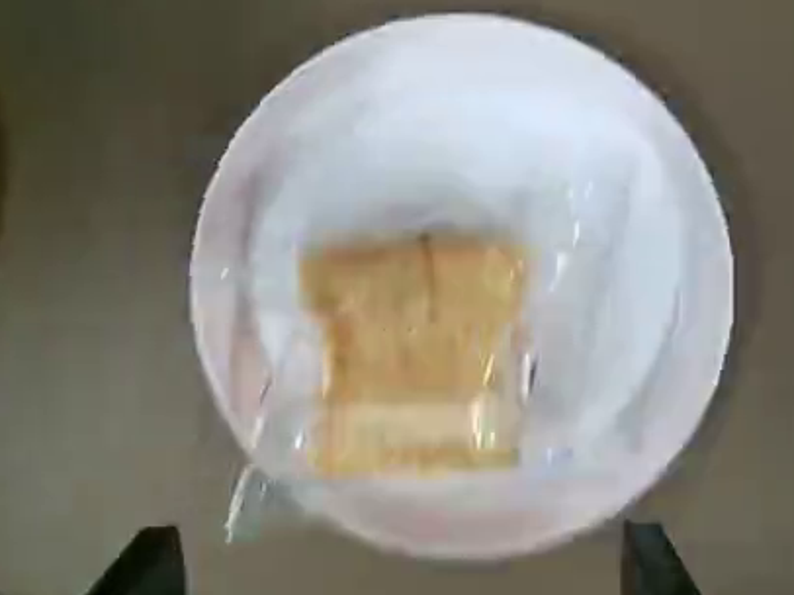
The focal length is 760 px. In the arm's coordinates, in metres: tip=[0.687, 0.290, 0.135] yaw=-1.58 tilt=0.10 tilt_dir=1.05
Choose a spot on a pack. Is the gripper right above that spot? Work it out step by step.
Pack: pixel (407, 347)
Spot straight below the gripper: (457, 391)
Offset right in the picture ≈ -0.017 m
Offset up in the picture ≈ 0.017 m
Picture right, in the arm's axes = (cos(yaw), sin(yaw)) = (cos(-1.58), sin(-1.58)) = (-0.009, -1.000)
Picture up, in the arm's axes = (-sin(yaw), cos(yaw)) = (1.000, -0.009)
Move = offset right · picture right + offset up · picture up = -0.017 · (-0.009, -1.000) + 0.017 · (1.000, -0.009) = (0.017, 0.017) m
Goal = tip + move = (0.687, 0.290) + (0.017, 0.017) = (0.704, 0.307) m
Length of the move = √(0.017² + 0.017²) = 0.024 m
Lined up (within 0.02 m)? 0.024 ≥ 0.02, so no
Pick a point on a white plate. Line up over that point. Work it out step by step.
White plate: pixel (644, 183)
Spot straight below the gripper: (457, 391)
Offset right in the picture ≈ 0.066 m
Offset up in the picture ≈ 0.075 m
Picture right, in the arm's axes = (cos(yaw), sin(yaw)) = (cos(-1.58), sin(-1.58)) = (-0.009, -1.000)
Picture up, in the arm's axes = (-sin(yaw), cos(yaw)) = (1.000, -0.009)
Move = offset right · picture right + offset up · picture up = 0.066 · (-0.009, -1.000) + 0.075 · (1.000, -0.009) = (0.074, -0.067) m
Goal = tip + move = (0.687, 0.290) + (0.074, -0.067) = (0.761, 0.223) m
Length of the move = √(0.074² + (-0.067)²) = 0.100 m
Lined up before moving (within 0.02 m)? 0.100 ≥ 0.02, so no
